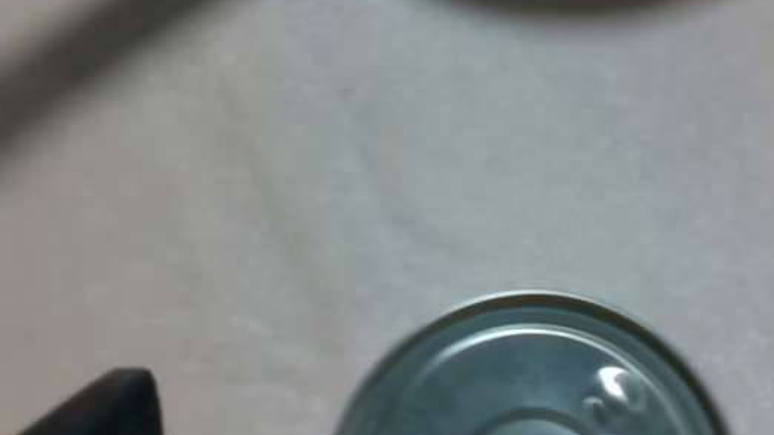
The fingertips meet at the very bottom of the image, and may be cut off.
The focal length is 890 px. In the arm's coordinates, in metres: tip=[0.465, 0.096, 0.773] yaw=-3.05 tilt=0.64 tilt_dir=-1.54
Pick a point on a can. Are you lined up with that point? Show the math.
Can: at (533, 426)
Going straight down, the gripper lands at: (496, 430)
Error right in the picture ~ 0.006 m
Error up in the picture ~ 0.000 m
Picture right, in the arm's axes = (cos(yaw), sin(yaw)) = (cos(-3.05), sin(-3.05)) = (-0.996, -0.091)
Picture up, in the arm's axes = (-sin(yaw), cos(yaw)) = (0.091, -0.996)
Move = error right * picture right + error up * picture up = 0.006 * (-0.996, -0.091) + 0.000 * (0.091, -0.996) = (-0.006, -0.001) m
Goal = tip + move = (0.465, 0.096) + (-0.006, -0.001) = (0.459, 0.095) m
Length of the move = sqrt((-0.006)**2 + (-0.001)**2) = 0.006 m
Lined up (within 0.02 m)? 0.006 < 0.02, so yes
